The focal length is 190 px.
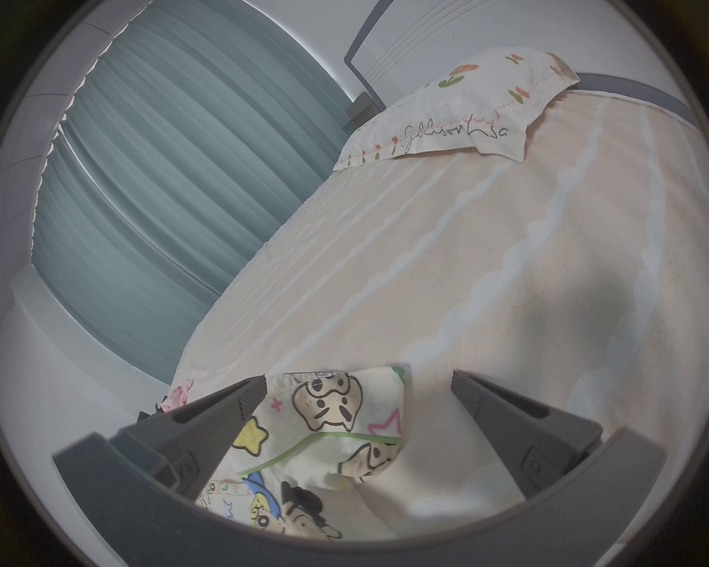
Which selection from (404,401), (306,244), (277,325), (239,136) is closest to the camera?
(404,401)

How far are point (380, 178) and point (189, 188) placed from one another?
1325 mm

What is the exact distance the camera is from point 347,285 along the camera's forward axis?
19.5 cm

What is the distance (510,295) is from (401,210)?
0.540ft

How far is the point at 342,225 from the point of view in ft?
1.035

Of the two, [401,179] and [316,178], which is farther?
[316,178]

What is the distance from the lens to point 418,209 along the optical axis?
0.193 metres

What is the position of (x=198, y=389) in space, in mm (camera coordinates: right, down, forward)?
(-379, 255, 346)

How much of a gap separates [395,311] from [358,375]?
0.168ft

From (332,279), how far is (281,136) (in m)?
1.268

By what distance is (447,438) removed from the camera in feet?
0.212

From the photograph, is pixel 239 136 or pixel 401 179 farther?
pixel 239 136

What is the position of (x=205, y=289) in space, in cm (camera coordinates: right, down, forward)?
(-115.4, 3.9, 125.6)

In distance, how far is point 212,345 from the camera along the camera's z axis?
18.59 inches

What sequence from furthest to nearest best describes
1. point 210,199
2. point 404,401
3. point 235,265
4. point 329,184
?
1. point 235,265
2. point 210,199
3. point 329,184
4. point 404,401

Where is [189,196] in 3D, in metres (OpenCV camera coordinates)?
(-1.076, -0.576, 0.937)

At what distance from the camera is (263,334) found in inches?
10.24

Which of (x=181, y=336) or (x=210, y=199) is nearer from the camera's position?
(x=210, y=199)

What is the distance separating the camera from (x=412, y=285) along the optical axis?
0.453 ft

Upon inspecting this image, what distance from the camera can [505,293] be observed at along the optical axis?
0.087 meters

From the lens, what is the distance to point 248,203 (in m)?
1.103

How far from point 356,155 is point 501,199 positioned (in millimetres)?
568

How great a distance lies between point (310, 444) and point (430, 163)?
0.349 metres
